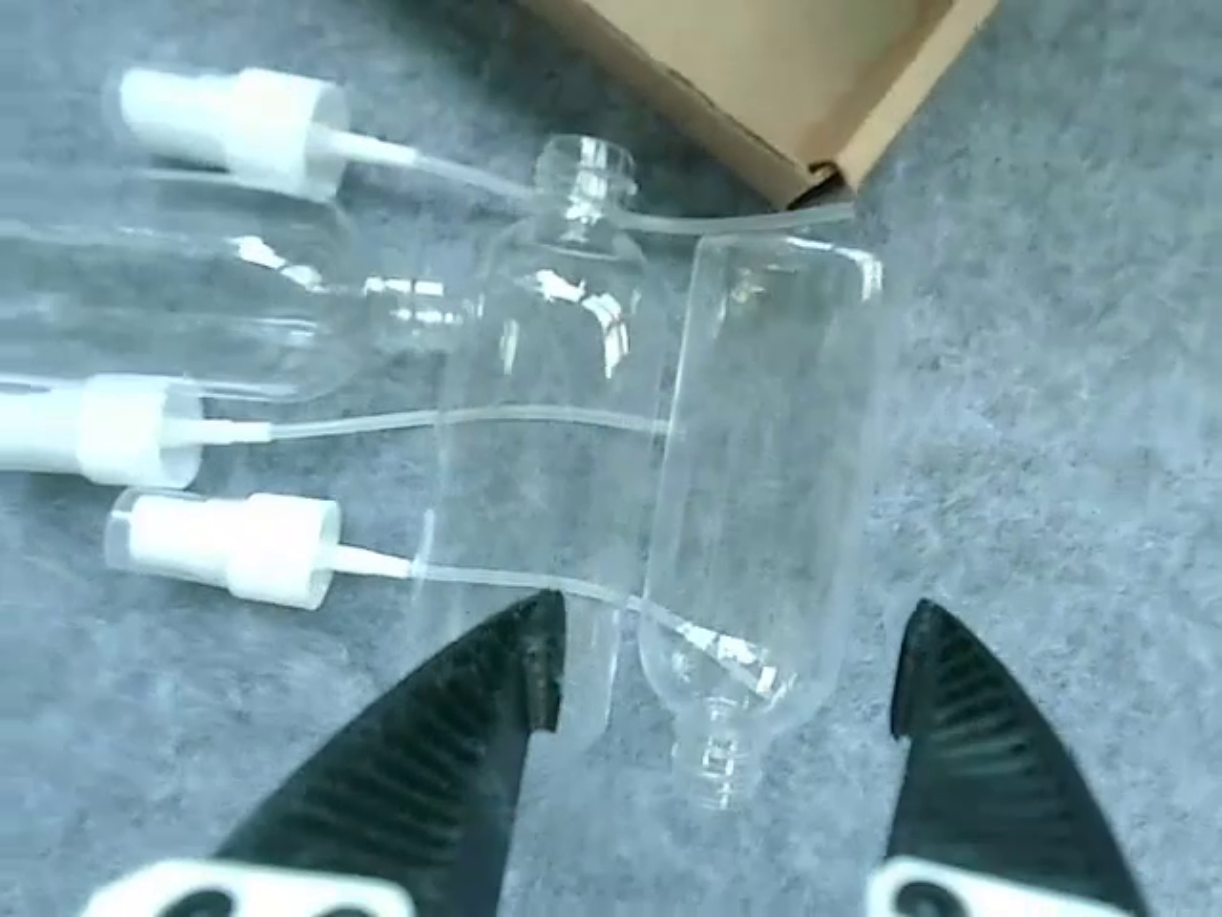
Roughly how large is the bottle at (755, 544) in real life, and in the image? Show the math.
Actual size ~ 13.1 cm
Edge pixels: (717, 808), (800, 239)
Apparent size = sqrt((800 - 717)**2 + (808 - 239)**2) = 575 px
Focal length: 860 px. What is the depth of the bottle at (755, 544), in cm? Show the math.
Depth = focal length * actual size / apparent size = 860 * 13.1 / 575 = 19.6 cm
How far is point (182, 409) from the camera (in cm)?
19.0
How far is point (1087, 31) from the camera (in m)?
0.18
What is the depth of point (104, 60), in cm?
18.4
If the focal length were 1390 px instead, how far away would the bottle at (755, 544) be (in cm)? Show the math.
Depth = focal length * actual size / apparent size = 1390 * 13.1 / 575 = 31.7 cm
